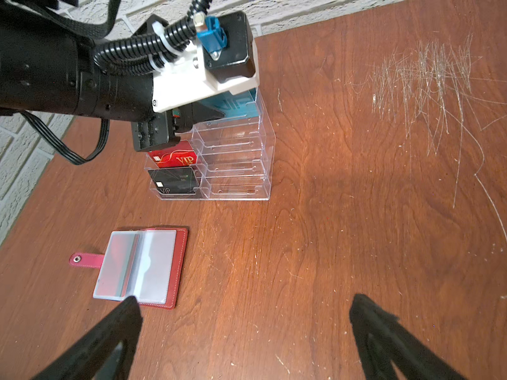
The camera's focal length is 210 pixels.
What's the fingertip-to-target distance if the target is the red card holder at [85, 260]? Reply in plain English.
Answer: The fingertips are 38.8 centimeters from the red card holder at [85, 260].
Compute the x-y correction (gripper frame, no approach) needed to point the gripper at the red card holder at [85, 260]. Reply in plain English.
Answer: Aligning the claw with the red card holder at [85, 260] in the end effector's frame takes 26.8 centimeters to the left and 18.3 centimeters down.
